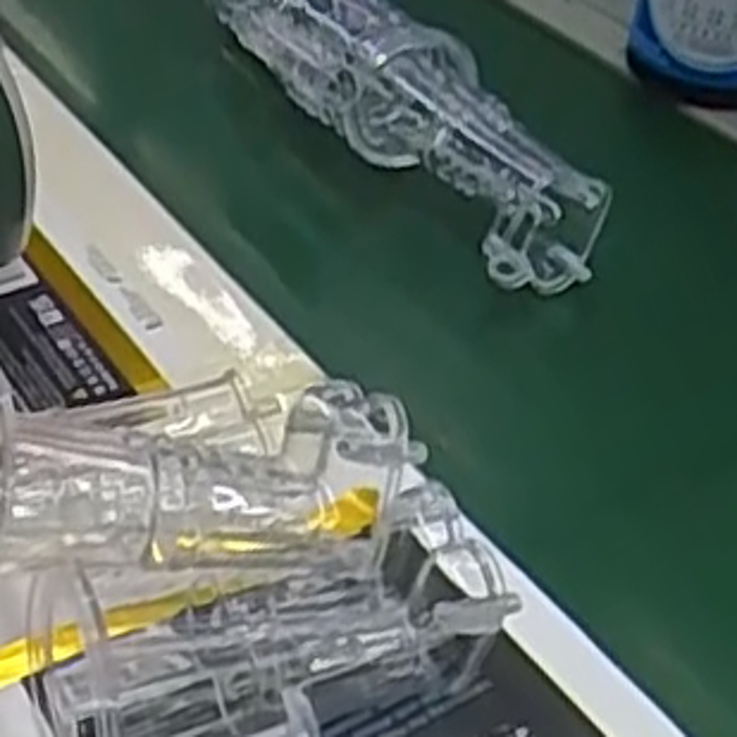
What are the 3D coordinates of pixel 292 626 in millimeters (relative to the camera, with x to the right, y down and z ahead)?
(-23, 77, 419)

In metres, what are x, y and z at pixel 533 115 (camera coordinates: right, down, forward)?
(0.086, -0.132, 0.722)

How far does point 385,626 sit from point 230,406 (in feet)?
0.280

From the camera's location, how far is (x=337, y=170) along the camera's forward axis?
0.703 meters

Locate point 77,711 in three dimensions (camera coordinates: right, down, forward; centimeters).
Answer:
(-8.4, 9.9, 39.8)

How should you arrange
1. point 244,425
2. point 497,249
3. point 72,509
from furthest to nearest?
point 497,249 → point 244,425 → point 72,509

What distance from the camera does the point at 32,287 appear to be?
1.846 ft

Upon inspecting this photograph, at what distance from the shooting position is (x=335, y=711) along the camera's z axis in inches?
16.57

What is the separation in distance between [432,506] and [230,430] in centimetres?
6.8

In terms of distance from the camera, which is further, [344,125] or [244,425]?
[344,125]

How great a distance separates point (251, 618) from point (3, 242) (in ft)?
0.515

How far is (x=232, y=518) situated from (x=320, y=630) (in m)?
0.045

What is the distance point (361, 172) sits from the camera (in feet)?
2.268

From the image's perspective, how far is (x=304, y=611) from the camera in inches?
16.53

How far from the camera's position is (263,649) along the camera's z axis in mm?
414

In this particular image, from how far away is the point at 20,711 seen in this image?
41.0cm

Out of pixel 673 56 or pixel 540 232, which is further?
pixel 673 56

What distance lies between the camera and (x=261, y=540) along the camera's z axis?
16.31 inches

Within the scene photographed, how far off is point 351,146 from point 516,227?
0.378 ft

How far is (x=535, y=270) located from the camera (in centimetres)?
61.8

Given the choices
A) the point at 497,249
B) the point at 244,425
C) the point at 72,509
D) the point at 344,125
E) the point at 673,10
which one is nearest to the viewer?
the point at 72,509

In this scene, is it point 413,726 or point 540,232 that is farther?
point 540,232

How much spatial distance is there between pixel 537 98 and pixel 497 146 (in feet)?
0.461
